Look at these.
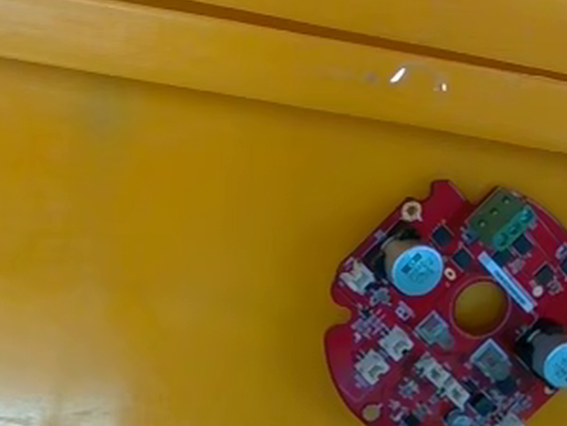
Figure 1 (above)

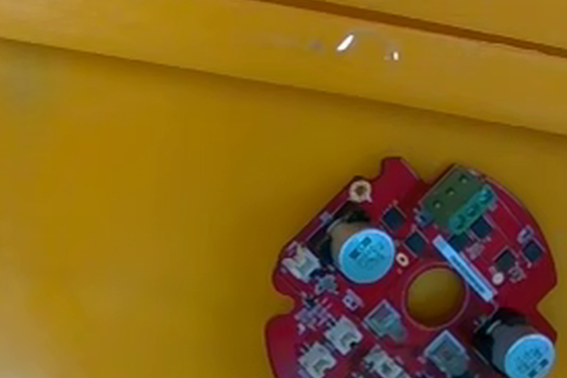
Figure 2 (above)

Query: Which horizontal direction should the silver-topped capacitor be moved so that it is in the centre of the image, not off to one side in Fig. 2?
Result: left
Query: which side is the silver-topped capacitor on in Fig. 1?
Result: right
